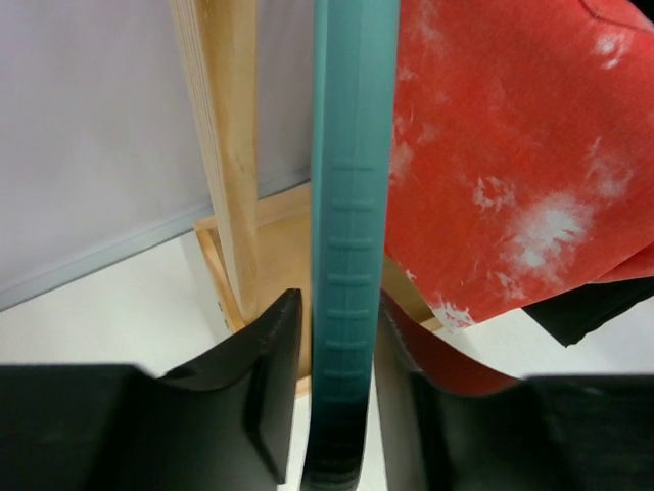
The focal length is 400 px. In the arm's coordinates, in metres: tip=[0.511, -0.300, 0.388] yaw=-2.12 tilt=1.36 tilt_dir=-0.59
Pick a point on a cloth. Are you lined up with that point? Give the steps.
Cloth: pixel (521, 198)
Spot straight below the gripper: (289, 404)
Offset right in the picture ≈ 0.129 m
Offset up in the picture ≈ 0.093 m
Picture right, in the arm's axes = (cos(yaw), sin(yaw)) = (cos(-2.12), sin(-2.12)) = (-0.522, -0.853)
Picture up, in the arm's axes = (-sin(yaw), cos(yaw)) = (0.853, -0.522)
Move = offset right × picture right + offset up × picture up = 0.129 × (-0.522, -0.853) + 0.093 × (0.853, -0.522) = (0.012, -0.159) m
New position = tip + move = (0.511, -0.300) + (0.012, -0.159) = (0.523, -0.459) m
Length of the move = √(0.012² + (-0.159)²) = 0.159 m
Lined up (within 0.02 m)? 0.159 ≥ 0.02, so no
